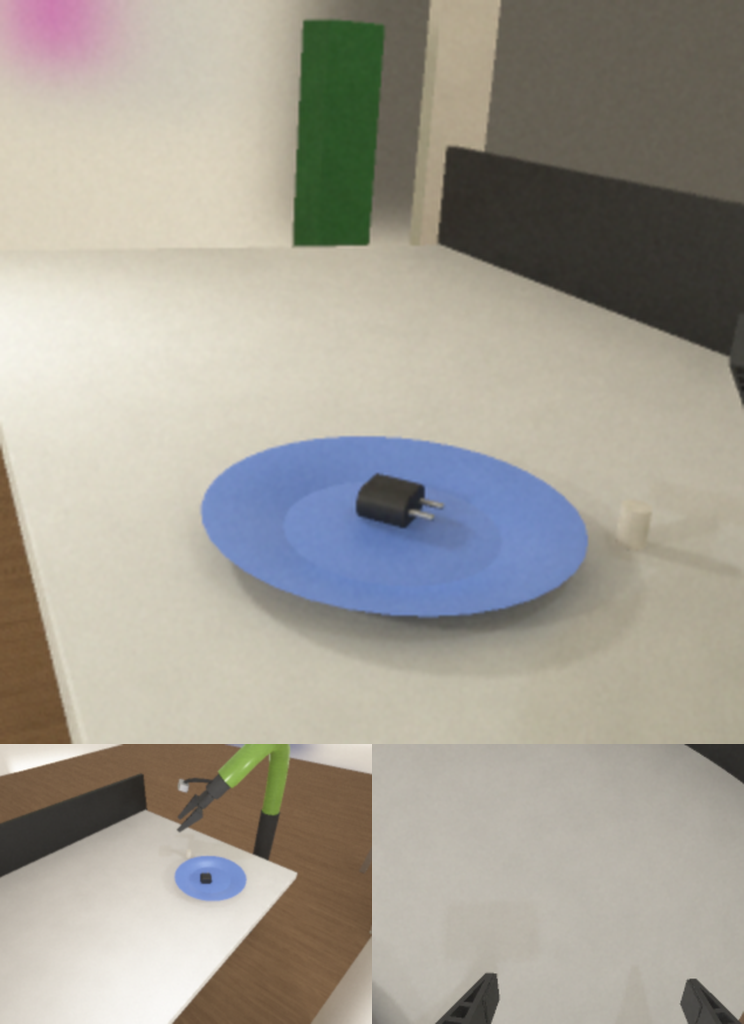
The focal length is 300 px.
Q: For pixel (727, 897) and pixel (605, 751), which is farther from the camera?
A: Pixel (605, 751).
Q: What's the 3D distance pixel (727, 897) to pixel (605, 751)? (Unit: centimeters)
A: 21.3 centimetres.
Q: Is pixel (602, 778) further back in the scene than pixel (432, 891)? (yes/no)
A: Yes.
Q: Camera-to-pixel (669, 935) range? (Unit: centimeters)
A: 22.8 centimetres.
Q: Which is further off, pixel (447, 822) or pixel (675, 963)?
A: Pixel (447, 822).
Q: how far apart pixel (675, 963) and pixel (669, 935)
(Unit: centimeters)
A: 2.4 centimetres.
